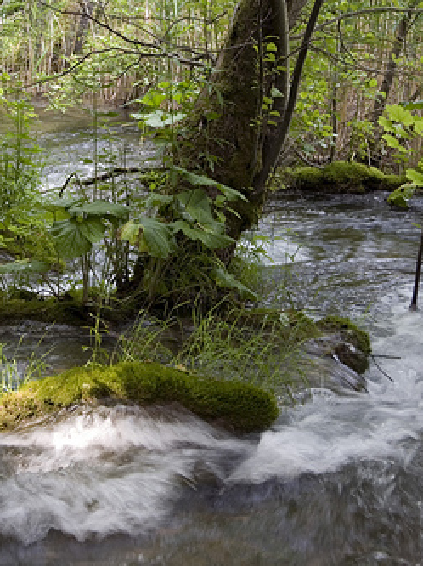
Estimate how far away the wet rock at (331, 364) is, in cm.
309.2
